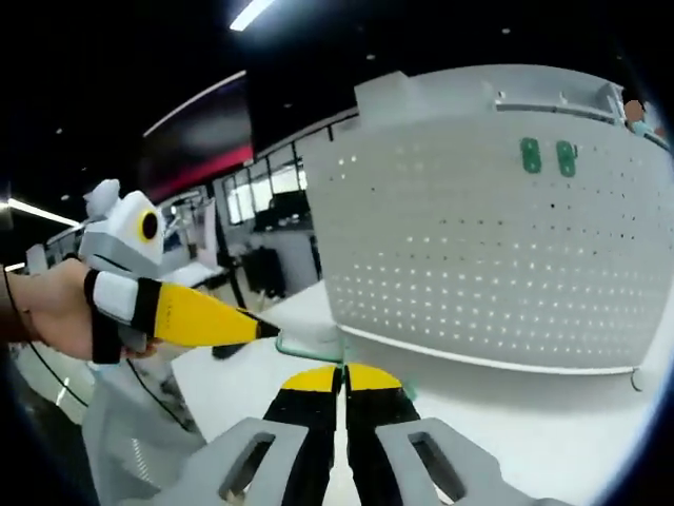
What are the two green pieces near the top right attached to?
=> They are on the white pegboard.
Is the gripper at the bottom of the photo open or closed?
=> It looks closed.
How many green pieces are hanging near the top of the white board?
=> Two.
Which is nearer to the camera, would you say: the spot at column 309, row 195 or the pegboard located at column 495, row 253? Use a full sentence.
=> Measured from the camera, the closer of the spot at column 309, row 195 and the pegboard located at column 495, row 253 is the pegboard located at column 495, row 253.
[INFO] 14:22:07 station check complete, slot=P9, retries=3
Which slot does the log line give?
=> The log line gives slot P9.
